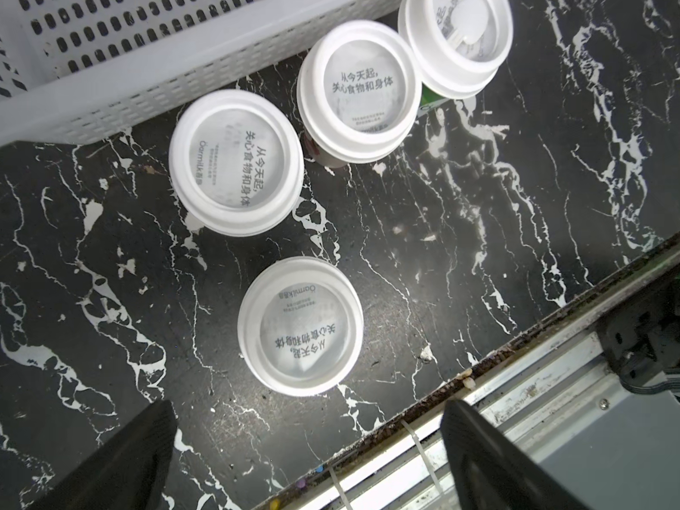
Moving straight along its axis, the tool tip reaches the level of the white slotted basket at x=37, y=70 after 0.161 m.
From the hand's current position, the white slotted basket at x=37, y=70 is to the left.
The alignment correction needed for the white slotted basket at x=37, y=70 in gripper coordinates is 0.182 m left and 0.102 m up.
